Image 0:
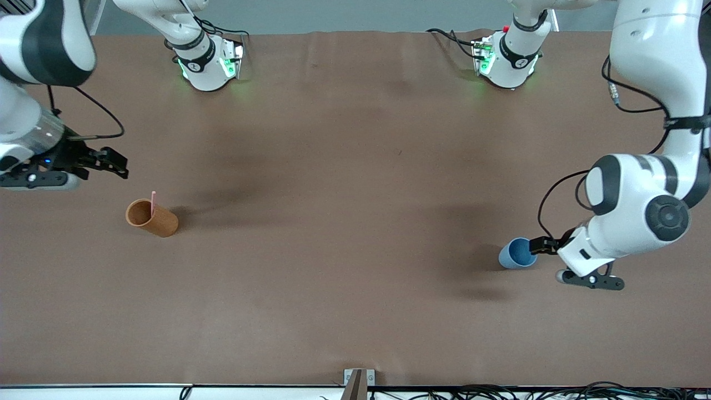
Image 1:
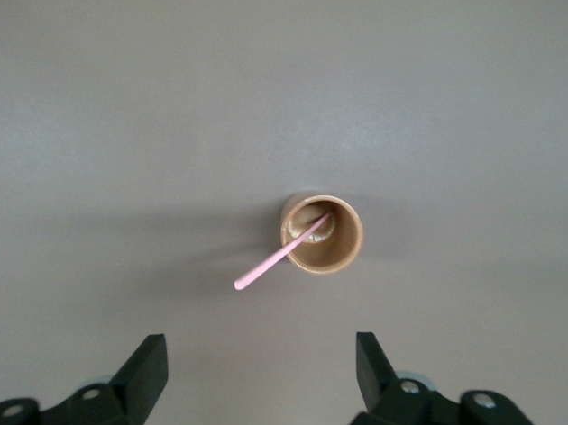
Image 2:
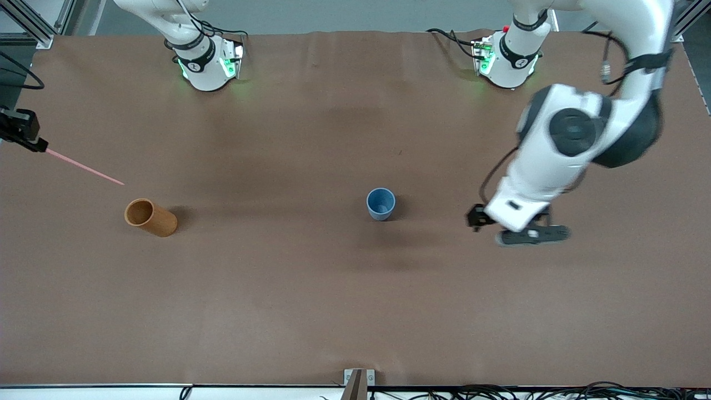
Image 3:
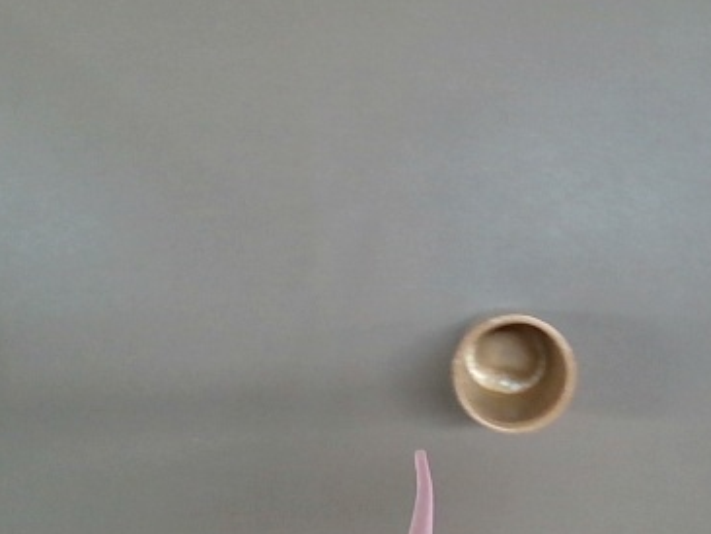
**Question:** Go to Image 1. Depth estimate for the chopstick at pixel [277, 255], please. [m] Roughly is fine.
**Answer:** About 0.32 m

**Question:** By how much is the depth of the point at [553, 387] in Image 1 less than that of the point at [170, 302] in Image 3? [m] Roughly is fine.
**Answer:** 0.16 m

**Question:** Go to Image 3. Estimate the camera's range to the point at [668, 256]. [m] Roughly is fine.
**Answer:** About 0.59 m

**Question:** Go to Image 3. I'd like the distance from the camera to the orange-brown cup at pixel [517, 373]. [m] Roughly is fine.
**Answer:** About 0.59 m

